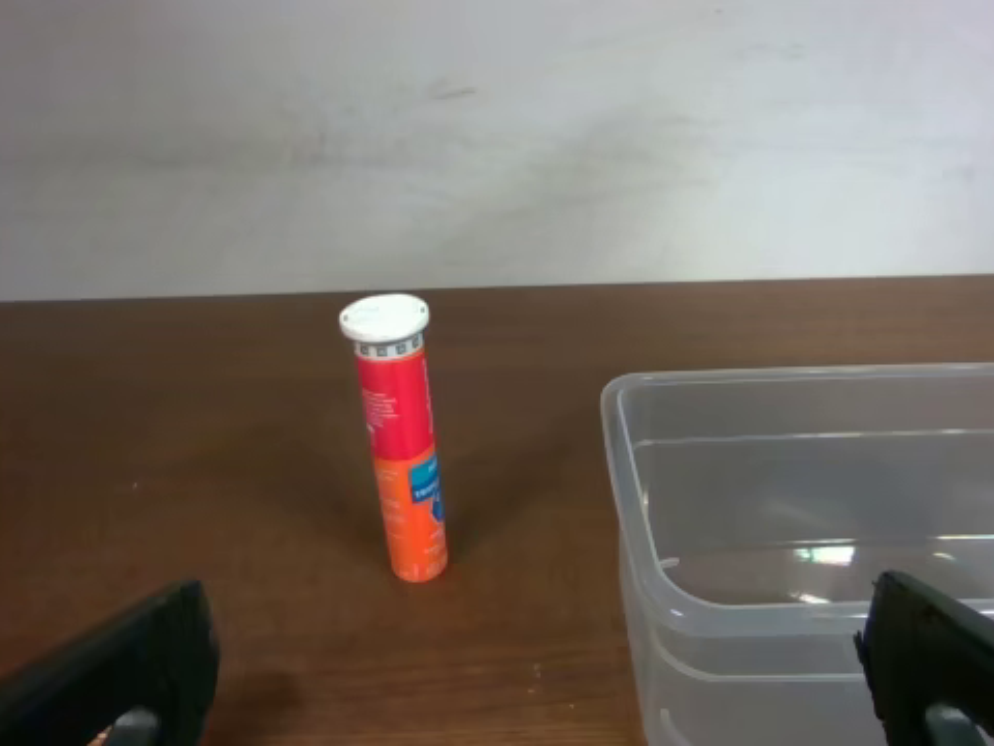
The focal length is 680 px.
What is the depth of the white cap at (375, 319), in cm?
26.6
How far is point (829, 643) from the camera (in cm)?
19.3
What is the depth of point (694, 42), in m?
0.541
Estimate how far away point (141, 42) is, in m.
0.518
